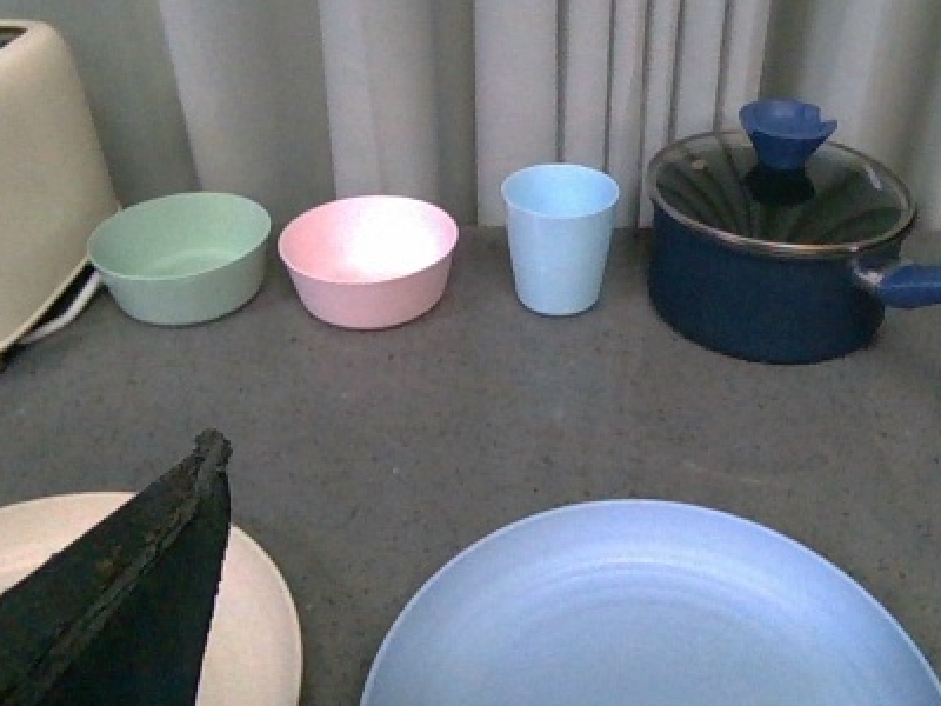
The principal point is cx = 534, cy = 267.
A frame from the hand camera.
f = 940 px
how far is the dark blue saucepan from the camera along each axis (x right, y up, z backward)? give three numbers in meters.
[0.139, 0.001, -0.536]
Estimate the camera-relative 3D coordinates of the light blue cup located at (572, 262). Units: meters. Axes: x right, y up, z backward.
[0.024, 0.004, -0.592]
